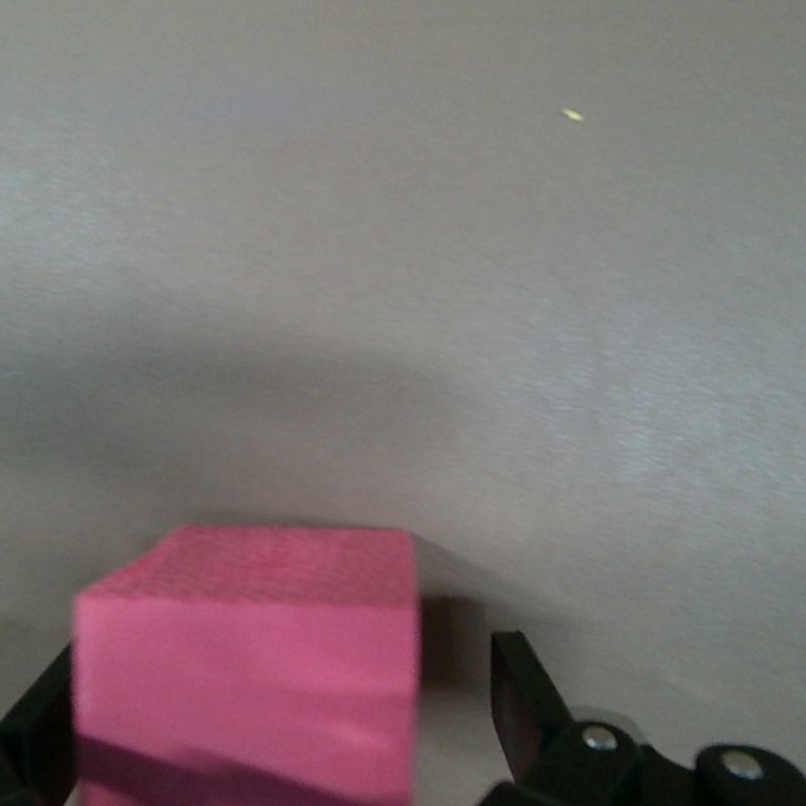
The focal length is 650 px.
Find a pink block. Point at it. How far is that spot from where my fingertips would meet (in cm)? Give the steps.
Where the fingertips would meet: pixel (301, 642), depth ≈ 16.4 cm
Pink block: pixel (245, 662), depth ≈ 10.8 cm
Ahead = object depth − fingertip depth = 10.8 − 16.4 = -5.6 cm
Right of the fingertips ≈ -0.6 cm
Down from the fingertips ≈ -1.7 cm
Distance = √(ahead² + right² + down²) = √((-5.6)² + (-0.6)² + (-1.7)²) = 5.9 cm
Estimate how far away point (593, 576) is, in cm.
16.3
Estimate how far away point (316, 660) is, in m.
0.107
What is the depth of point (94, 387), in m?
0.172
